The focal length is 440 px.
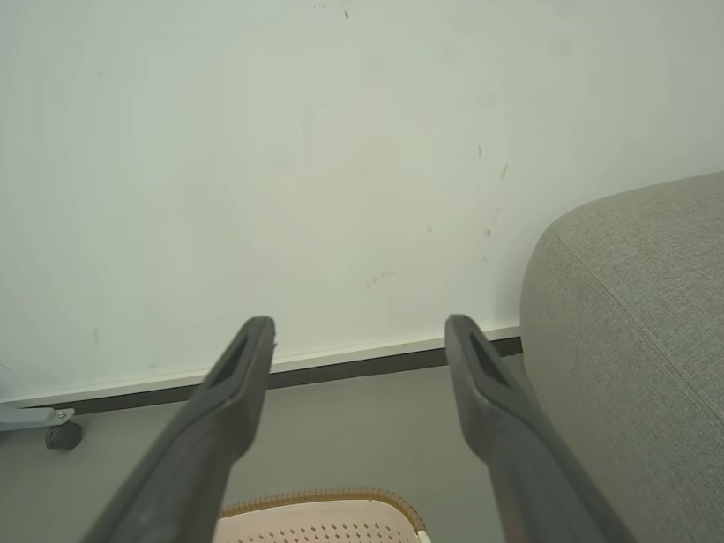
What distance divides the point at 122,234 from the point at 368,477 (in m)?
0.569

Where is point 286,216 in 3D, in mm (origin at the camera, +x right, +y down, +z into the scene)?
(-121, -87, 692)

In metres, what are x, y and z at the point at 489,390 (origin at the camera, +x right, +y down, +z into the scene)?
(0.025, 0.023, 0.080)

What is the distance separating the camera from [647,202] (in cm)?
44.6

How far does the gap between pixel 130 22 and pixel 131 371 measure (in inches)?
24.26

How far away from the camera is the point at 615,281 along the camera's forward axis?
0.373 m

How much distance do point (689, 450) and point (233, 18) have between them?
67.3 cm

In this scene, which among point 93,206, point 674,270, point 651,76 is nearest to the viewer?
point 674,270

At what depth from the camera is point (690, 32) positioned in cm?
54.3

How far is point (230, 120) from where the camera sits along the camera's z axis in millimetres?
637

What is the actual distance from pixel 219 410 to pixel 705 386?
0.310 metres

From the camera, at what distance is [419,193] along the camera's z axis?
2.170 feet

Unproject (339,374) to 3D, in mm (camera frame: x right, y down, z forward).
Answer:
(-45, 203, 817)

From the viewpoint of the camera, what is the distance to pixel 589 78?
578 mm

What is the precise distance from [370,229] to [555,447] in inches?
24.83

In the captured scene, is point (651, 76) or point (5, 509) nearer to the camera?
point (651, 76)

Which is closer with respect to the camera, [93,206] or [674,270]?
[674,270]

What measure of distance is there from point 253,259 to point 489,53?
0.467 meters

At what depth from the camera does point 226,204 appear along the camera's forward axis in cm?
69.1

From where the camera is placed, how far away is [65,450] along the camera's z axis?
0.808m

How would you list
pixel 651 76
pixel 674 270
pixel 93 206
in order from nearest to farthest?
pixel 674 270 → pixel 651 76 → pixel 93 206

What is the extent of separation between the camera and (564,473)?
6.2 centimetres

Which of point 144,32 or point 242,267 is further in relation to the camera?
point 242,267
